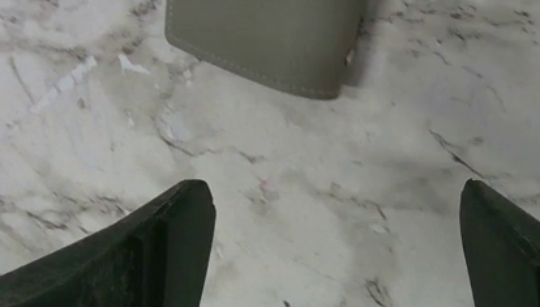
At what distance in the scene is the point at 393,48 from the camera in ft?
0.628

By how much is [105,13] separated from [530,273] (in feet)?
0.729

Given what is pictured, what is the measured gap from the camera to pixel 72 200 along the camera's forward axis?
1.025 ft

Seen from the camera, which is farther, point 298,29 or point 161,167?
point 161,167

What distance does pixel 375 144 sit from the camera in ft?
0.679

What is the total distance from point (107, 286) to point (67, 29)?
0.209 meters

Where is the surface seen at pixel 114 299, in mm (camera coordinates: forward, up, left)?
(95, -23, 24)

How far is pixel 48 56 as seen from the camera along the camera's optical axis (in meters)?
0.287

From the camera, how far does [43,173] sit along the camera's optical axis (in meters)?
0.319

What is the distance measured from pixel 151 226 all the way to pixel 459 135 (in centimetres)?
11.6

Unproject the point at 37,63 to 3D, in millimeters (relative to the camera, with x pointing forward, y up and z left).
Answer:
(293, 45, 112)

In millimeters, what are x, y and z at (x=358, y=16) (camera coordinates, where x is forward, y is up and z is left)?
(182, 45, -29)

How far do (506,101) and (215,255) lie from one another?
0.151 metres

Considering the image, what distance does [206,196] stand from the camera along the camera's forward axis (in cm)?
14.8

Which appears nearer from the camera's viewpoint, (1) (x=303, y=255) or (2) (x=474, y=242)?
(2) (x=474, y=242)

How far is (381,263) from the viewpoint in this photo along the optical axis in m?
0.222

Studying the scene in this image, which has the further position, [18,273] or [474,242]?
[474,242]

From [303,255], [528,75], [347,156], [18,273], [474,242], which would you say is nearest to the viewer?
[18,273]

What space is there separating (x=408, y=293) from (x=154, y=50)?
14.6cm

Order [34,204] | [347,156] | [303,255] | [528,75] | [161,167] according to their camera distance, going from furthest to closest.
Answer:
[34,204] → [161,167] → [303,255] → [347,156] → [528,75]

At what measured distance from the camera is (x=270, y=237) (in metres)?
0.248

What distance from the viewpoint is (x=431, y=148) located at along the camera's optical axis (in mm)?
195
